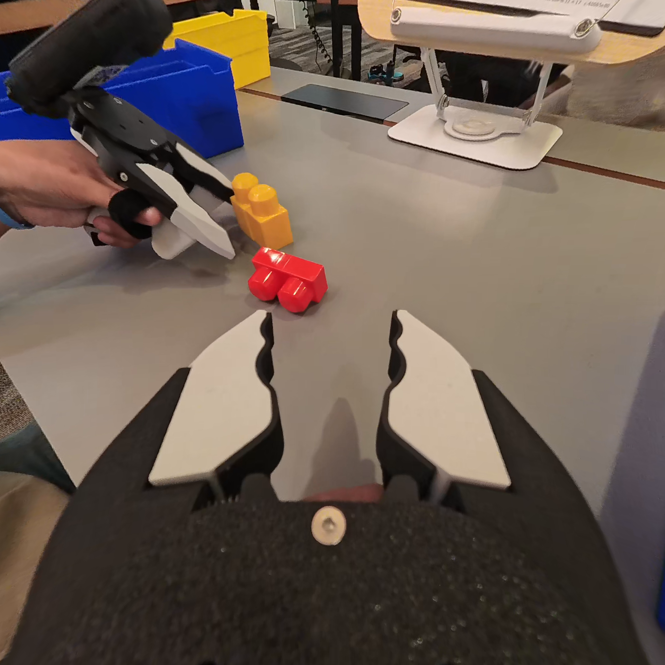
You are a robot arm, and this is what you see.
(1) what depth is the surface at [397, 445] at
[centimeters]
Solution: That's 6.9 cm.
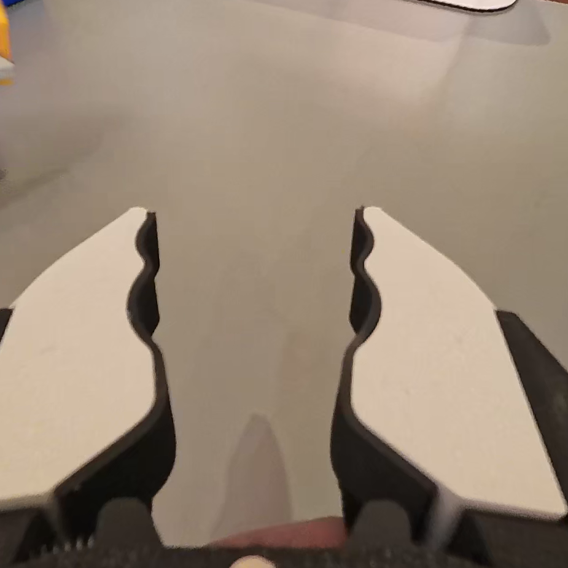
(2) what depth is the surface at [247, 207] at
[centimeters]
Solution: That's 28.0 cm.
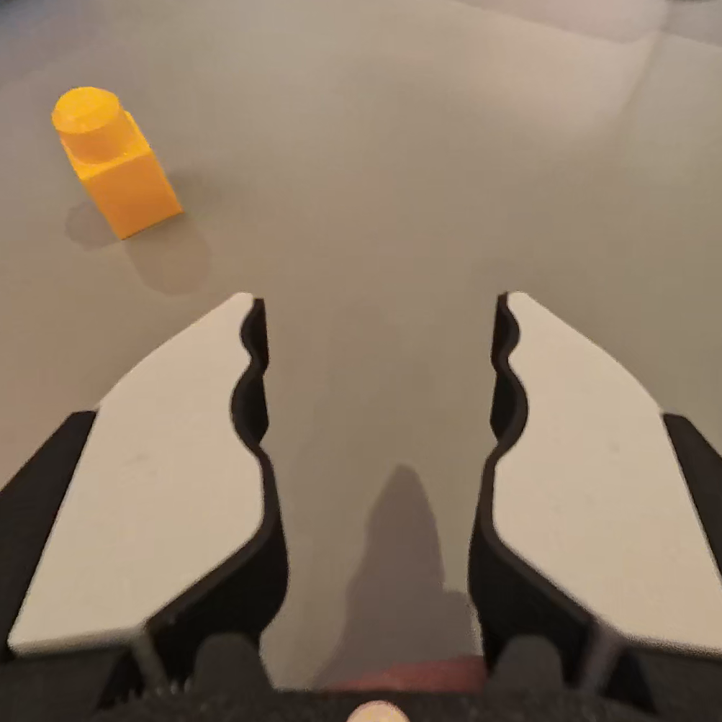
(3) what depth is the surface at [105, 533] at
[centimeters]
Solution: That's 7.4 cm.
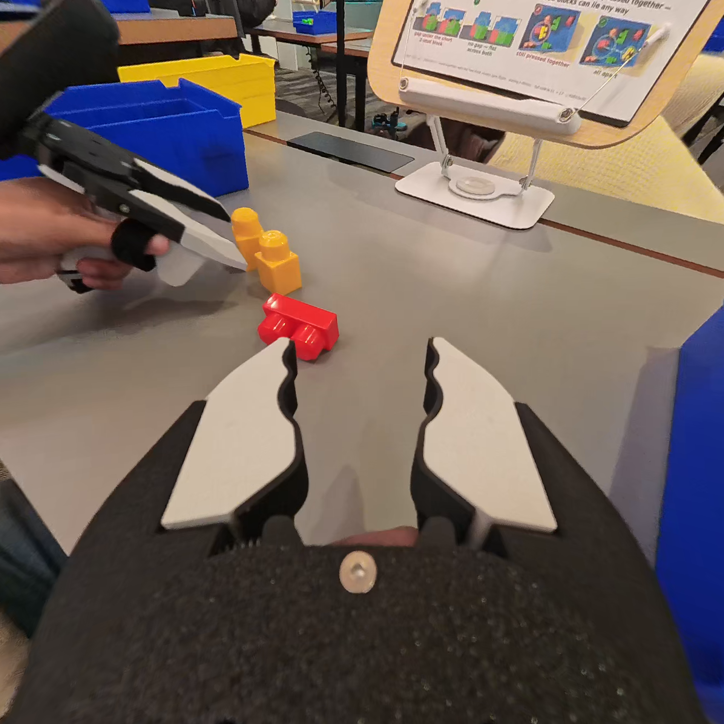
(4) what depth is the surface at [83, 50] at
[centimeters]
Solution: That's 18.3 cm.
